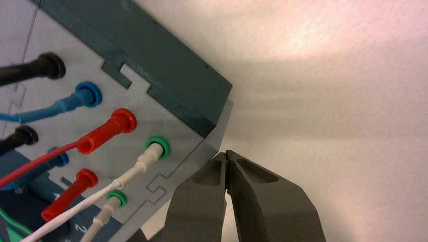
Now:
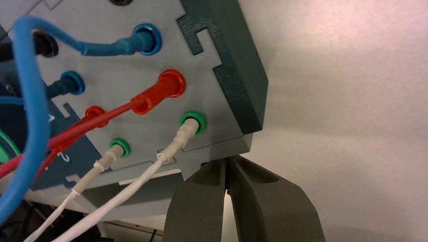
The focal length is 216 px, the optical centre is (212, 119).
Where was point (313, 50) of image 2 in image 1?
[242, 117]
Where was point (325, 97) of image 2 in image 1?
[260, 152]
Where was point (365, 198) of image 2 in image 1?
hidden
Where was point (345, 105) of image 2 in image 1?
[277, 157]
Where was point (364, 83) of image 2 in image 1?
[287, 140]
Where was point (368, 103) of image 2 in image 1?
[294, 155]
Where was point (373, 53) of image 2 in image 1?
[288, 118]
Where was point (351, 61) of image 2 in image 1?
[273, 124]
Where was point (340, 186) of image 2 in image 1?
hidden
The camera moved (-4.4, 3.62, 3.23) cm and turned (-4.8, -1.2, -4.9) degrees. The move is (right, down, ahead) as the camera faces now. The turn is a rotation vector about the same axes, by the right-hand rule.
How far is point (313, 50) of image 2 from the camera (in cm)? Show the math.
Match in image 1: (242, 117)
Lens distortion: small
Corrected for the turn = (242, 117) rotated by (4.8, 1.2, 4.9) degrees = (248, 102)
Disparity in x = 248 − 313 = -65 px
Pixels from centre = 248 − 212 = 36 px
Depth = (focal length × move right − pixels from centre × move ahead) / disparity = (216 × (-4.4) − 36 × 3.23) / (-65) = (-950.4 − 116.28) / (-65) = -1066.68 / (-65) = 16.4 cm
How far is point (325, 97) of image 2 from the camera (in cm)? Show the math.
Match in image 1: (260, 152)
Lens distortion: small
Corrected for the turn = (260, 152) rotated by (4.8, 1.2, 4.9) degrees = (262, 138)
Disparity in x = 262 − 325 = -63 px
Pixels from centre = 262 − 212 = 50 px
Depth = (focal length × move right − pixels from centre × move ahead) / disparity = (216 × (-4.4) − 50 × 3.23) / (-63) = (-950.4 − 161.5) / (-63) = -1111.9 / (-63) = 17.6 cm
